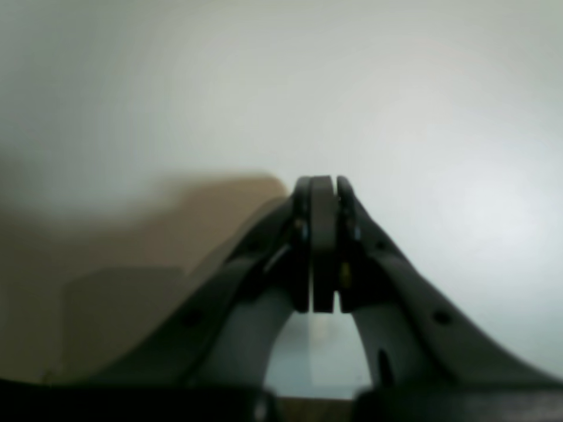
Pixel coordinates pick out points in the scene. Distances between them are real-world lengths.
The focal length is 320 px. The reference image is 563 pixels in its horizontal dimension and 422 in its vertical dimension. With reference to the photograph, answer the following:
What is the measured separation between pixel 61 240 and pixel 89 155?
0.039 metres

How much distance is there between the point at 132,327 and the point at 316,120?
0.118 meters

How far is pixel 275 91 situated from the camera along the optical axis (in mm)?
135

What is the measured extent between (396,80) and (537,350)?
0.438ft

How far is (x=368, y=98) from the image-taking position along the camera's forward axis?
13.2 centimetres

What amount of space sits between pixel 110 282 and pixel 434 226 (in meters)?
0.141

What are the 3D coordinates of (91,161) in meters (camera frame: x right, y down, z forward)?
(-0.080, -0.021, 0.146)

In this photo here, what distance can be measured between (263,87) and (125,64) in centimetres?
5.9

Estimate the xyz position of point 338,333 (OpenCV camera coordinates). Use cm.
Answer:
(2.5, 5.3, 13.6)

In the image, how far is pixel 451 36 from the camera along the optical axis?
0.420 feet

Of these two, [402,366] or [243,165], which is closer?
[402,366]

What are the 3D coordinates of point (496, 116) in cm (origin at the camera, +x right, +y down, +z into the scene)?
(9.3, -4.1, 12.8)

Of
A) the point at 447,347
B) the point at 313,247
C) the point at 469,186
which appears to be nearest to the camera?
the point at 447,347

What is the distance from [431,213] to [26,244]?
0.571ft

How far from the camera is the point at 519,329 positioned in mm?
127

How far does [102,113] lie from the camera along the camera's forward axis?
14.5 cm

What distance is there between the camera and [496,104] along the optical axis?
0.128 meters

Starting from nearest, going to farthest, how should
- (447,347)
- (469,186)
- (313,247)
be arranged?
(447,347) < (313,247) < (469,186)

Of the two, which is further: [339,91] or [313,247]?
[339,91]

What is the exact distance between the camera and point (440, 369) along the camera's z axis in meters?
0.049

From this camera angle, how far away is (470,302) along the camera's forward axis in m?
0.129

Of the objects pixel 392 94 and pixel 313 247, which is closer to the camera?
pixel 313 247

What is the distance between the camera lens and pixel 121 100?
0.144 metres
